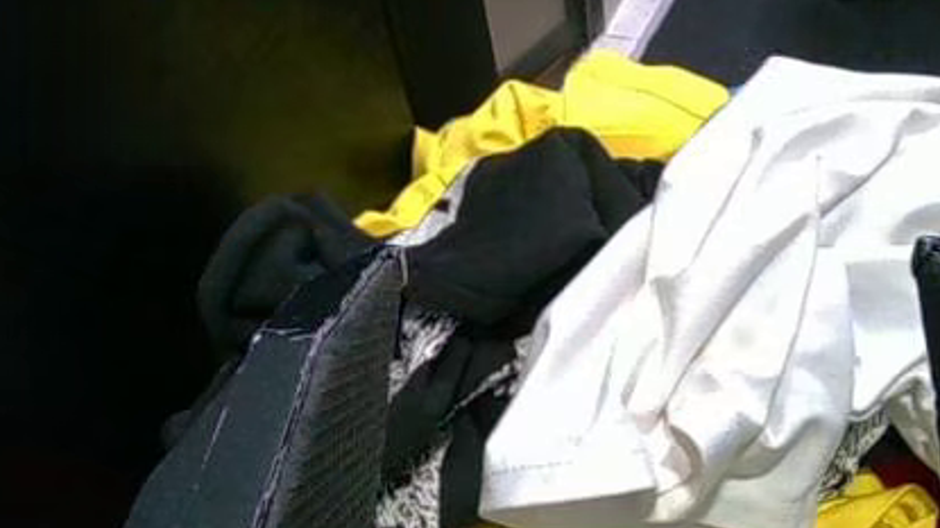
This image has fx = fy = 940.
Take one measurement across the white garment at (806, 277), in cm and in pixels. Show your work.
True span ≈ 12.6 cm
Edge pixels: (765, 65), (839, 443)
Span in the image = sqrt((839 - 765)^2 + (443 - 65)^2) = 385 px
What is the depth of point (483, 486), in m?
0.263
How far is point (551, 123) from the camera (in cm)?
41.7
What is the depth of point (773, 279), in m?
0.270
